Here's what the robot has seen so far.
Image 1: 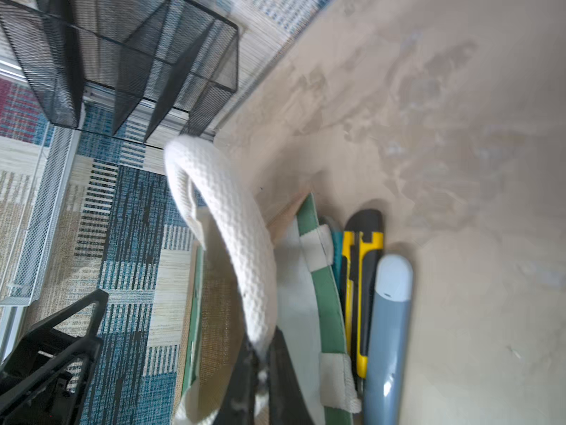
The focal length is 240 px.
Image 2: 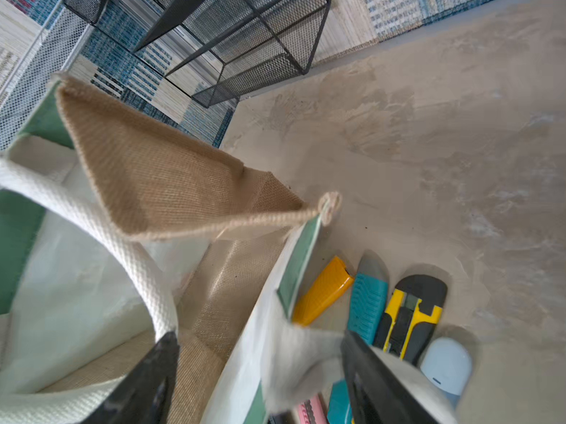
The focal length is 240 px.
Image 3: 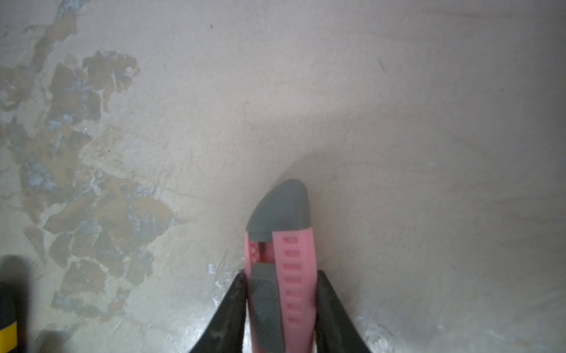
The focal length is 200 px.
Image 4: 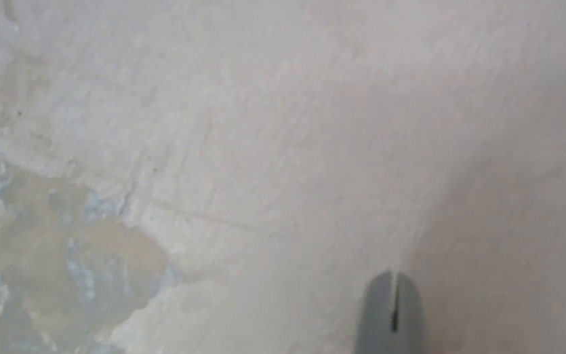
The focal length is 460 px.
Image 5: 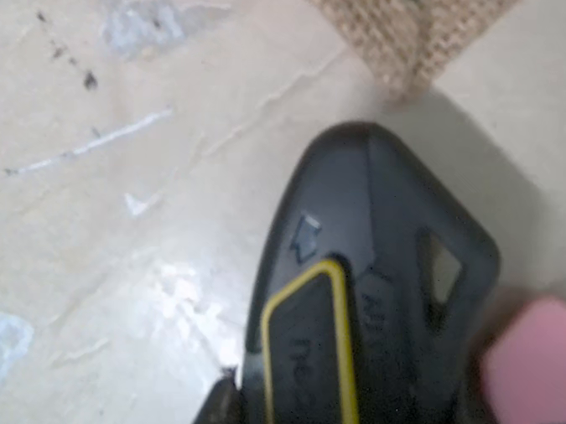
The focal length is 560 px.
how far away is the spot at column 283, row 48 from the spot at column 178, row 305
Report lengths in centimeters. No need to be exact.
around 5 cm
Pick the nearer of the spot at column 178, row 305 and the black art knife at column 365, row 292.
the black art knife at column 365, row 292
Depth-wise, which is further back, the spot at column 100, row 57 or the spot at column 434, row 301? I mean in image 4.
the spot at column 100, row 57
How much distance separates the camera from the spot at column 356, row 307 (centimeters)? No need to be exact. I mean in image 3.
around 10 cm
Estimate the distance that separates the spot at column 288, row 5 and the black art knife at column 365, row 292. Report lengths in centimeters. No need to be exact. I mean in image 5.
around 5 cm
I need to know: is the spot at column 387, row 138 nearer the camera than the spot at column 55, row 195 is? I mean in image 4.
yes
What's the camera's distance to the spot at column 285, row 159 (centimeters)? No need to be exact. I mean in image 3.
around 11 cm
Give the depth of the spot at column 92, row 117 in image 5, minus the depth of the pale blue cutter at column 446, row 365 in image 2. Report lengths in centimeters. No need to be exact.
-8 cm
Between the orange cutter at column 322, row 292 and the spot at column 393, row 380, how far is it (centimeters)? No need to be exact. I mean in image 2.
around 23 cm
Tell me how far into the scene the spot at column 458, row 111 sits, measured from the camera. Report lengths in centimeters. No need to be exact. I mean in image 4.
around 10 cm
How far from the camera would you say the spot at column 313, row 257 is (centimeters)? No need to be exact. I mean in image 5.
around 9 cm
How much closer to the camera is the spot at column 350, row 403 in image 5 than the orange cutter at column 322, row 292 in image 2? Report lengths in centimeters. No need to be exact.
21 cm
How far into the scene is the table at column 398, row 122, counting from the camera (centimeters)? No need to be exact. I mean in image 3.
around 10 cm
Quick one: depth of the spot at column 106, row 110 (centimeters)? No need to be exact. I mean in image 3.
around 12 cm
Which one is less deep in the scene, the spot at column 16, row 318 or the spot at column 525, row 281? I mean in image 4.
the spot at column 525, row 281
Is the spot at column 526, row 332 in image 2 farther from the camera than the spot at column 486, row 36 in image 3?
yes
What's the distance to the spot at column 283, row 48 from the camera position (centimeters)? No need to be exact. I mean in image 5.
around 11 cm
